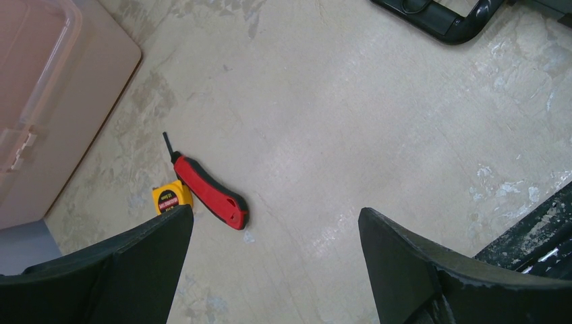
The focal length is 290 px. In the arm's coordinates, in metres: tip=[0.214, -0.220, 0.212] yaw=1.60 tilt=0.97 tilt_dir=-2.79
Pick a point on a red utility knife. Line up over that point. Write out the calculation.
Red utility knife: at (209, 193)
Where the gripper would land: (356, 194)
Gap right in the picture ≈ -0.190 m
Gap up in the picture ≈ -0.003 m
Picture right, in the arm's axes = (cos(yaw), sin(yaw)) = (cos(1.60), sin(1.60)) = (-0.029, 1.000)
Picture up, in the arm's axes = (-sin(yaw), cos(yaw)) = (-1.000, -0.029)
Move = gap right · picture right + gap up · picture up = -0.190 · (-0.029, 1.000) + (-0.003) · (-1.000, -0.029) = (0.009, -0.190) m
Goal = tip + move = (0.214, -0.220) + (0.009, -0.190) = (0.223, -0.410) m
Length of the move = √(0.009² + (-0.190)²) = 0.190 m
Lined up before moving (within 0.02 m)? 0.190 ≥ 0.02, so no
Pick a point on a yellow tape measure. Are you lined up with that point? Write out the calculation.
Yellow tape measure: at (170, 197)
Where the gripper would land: (356, 194)
Gap right in the picture ≈ -0.259 m
Gap up in the picture ≈ -0.011 m
Picture right, in the arm's axes = (cos(yaw), sin(yaw)) = (cos(1.60), sin(1.60)) = (-0.029, 1.000)
Picture up, in the arm's axes = (-sin(yaw), cos(yaw)) = (-1.000, -0.029)
Move = gap right · picture right + gap up · picture up = -0.259 · (-0.029, 1.000) + (-0.011) · (-1.000, -0.029) = (0.019, -0.259) m
Goal = tip + move = (0.214, -0.220) + (0.019, -0.259) = (0.233, -0.479) m
Length of the move = √(0.019² + (-0.259)²) = 0.260 m
Lined up (within 0.02 m)? 0.260 ≥ 0.02, so no
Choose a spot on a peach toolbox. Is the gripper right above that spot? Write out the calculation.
Peach toolbox: at (40, 101)
Where the gripper would land: (356, 194)
Gap right in the picture ≈ -0.394 m
Gap up in the picture ≈ 0.117 m
Picture right, in the arm's axes = (cos(yaw), sin(yaw)) = (cos(1.60), sin(1.60)) = (-0.029, 1.000)
Picture up, in the arm's axes = (-sin(yaw), cos(yaw)) = (-1.000, -0.029)
Move = gap right · picture right + gap up · picture up = -0.394 · (-0.029, 1.000) + 0.117 · (-1.000, -0.029) = (-0.106, -0.397) m
Goal = tip + move = (0.214, -0.220) + (-0.106, -0.397) = (0.108, -0.617) m
Length of the move = √((-0.106)² + (-0.397)²) = 0.411 m
Lined up (within 0.02 m)? 0.411 ≥ 0.02, so no
